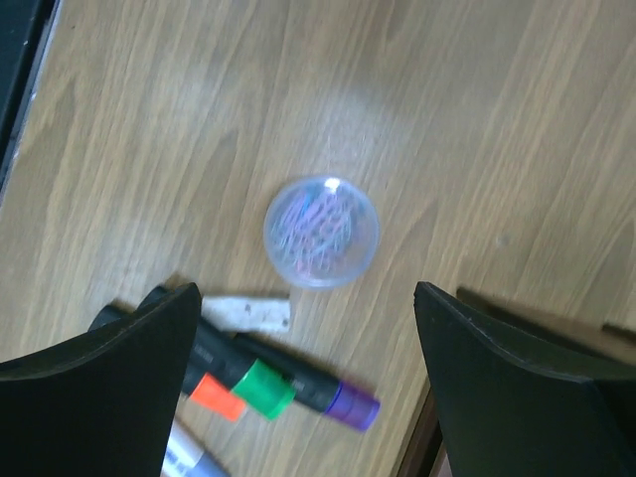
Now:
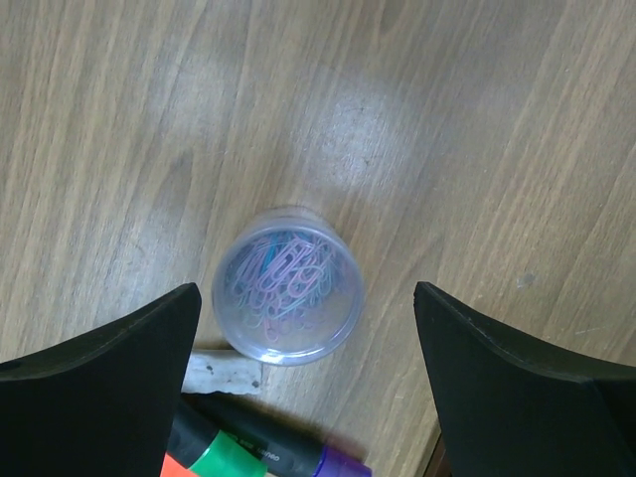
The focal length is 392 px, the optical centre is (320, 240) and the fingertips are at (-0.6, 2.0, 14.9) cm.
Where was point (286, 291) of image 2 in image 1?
[317, 235]
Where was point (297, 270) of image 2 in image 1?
[326, 219]
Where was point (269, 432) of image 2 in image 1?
[295, 365]
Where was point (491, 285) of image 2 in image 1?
[475, 244]
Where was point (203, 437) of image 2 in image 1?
[243, 363]
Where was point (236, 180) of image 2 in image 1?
[272, 153]
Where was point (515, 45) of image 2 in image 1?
[490, 51]
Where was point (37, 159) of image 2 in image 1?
[111, 134]
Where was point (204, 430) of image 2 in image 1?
[244, 357]
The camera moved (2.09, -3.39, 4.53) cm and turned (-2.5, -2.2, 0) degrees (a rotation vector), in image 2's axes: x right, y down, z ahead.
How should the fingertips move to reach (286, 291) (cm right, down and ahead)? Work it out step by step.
Same point in image 1: (317, 235)
Lens distortion: small
Corrected for the turn = (317, 235) rotated by (2.5, 2.2, 0) degrees = (332, 218)
Parallax in y = 218 − 291 = -73 px
Pixels from centre = 218 − 240 = -22 px
Depth = (focal length × move down − pixels from centre × move ahead) ÷ parallax = (392 × (-3.39) − (-22) × 4.53) ÷ (-73) = (-1328.88 − (-99.66)) ÷ (-73) = -1229.22 ÷ (-73) = 16.8 cm
Right of the camera = (x − centre x) × depth ÷ focal length = (286 − 320) × 16.8 ÷ 392 = -1.5 cm
Down from the camera = (y − centre y) × depth ÷ focal length = (291 − 240) × 16.8 ÷ 392 = 2.2 cm
From the fingertips = (right, down, depth) − fingertips = (-1.5, 2.2, 16.8) − (-0.6, 2.0, 14.9) = (-0.9, 0.2, 1.9) cm
Is that point where the fingertips would close? maybe
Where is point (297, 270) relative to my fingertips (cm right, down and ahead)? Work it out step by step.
Same point in image 1: (326, 219)
Lens distortion: small
Corrected for the turn = (326, 219) rotated by (2.5, 2.2, 0) degrees = (341, 202)
Parallax in y = 202 − 270 = -68 px
Pixels from centre = 202 − 240 = -38 px
Depth = (focal length × move down − pixels from centre × move ahead) ÷ parallax = (392 × (-3.39) − (-38) × 4.53) ÷ (-68) = (-1328.88 − (-172.14)) ÷ (-68) = -1156.74 ÷ (-68) = 17.0 cm
Right of the camera = (x − centre x) × depth ÷ focal length = (297 − 320) × 17.0 ÷ 392 = -1.0 cm
Down from the camera = (y − centre y) × depth ÷ focal length = (270 − 240) × 17.0 ÷ 392 = 1.3 cm
From the fingertips = (right, down, depth) − fingertips = (-1.0, 1.3, 17.0) − (-0.6, 2.0, 14.9) = (-0.4, -0.7, 2.1) cm
Is that point where the fingertips would close? no
